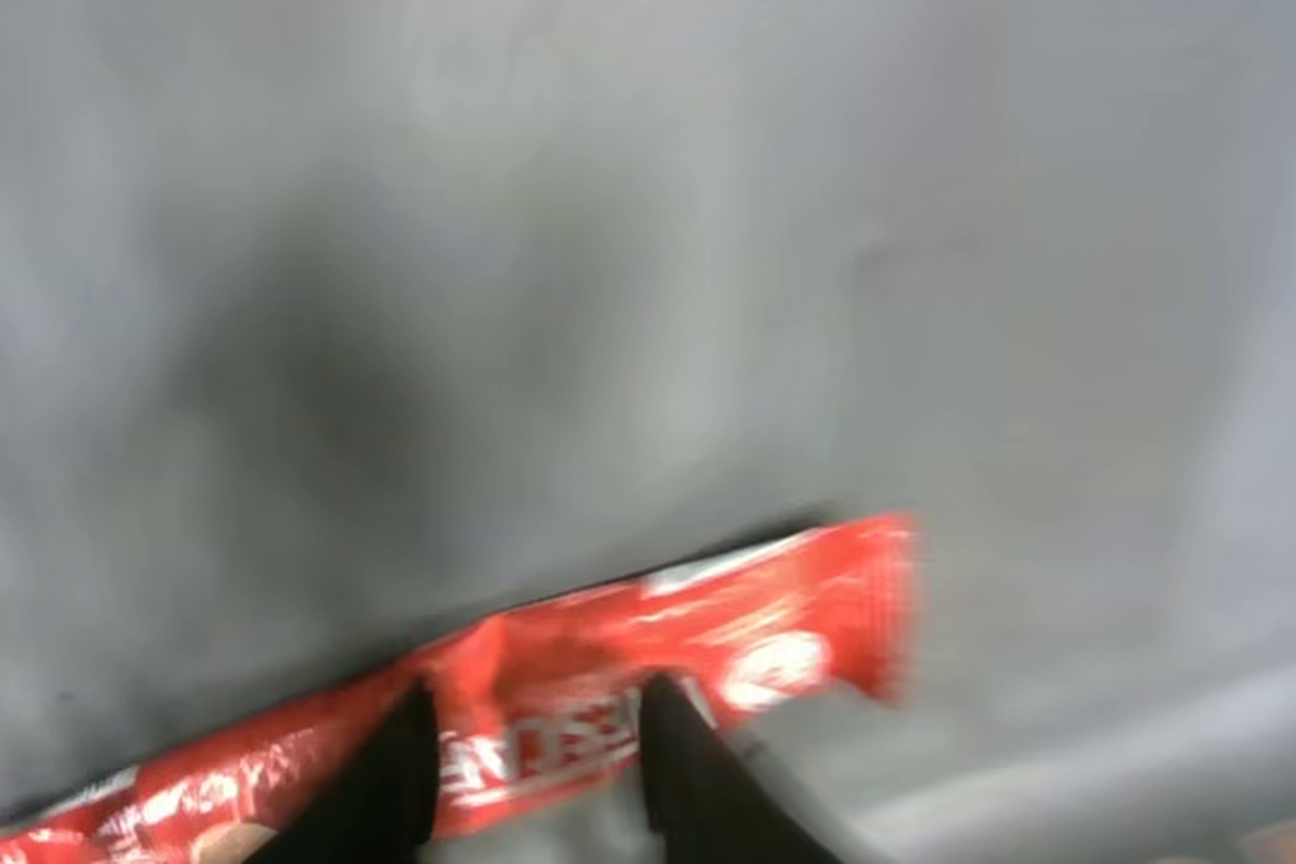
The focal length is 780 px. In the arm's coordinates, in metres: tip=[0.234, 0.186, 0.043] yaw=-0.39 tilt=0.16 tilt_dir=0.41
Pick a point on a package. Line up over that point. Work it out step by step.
Package: at (752, 601)
Going straight down, the gripper lands at: (528, 620)
Error right in the picture ~ 0.033 m
Error up in the picture ~ 0.001 m
Picture right, in the arm's axes = (cos(yaw), sin(yaw)) = (cos(-0.39), sin(-0.39)) = (0.925, -0.380)
Picture up, in the arm's axes = (-sin(yaw), cos(yaw)) = (0.380, 0.925)
Move = error right * picture right + error up * picture up = 0.033 * (0.925, -0.380) + 0.001 * (0.380, 0.925) = (0.031, -0.012) m
Goal = tip + move = (0.234, 0.186) + (0.031, -0.012) = (0.265, 0.174) m
Distance to move = sqrt(0.031**2 + (-0.012)**2) = 0.033 m
Already lined up (within 0.02 m)? 0.033 >= 0.02, so no
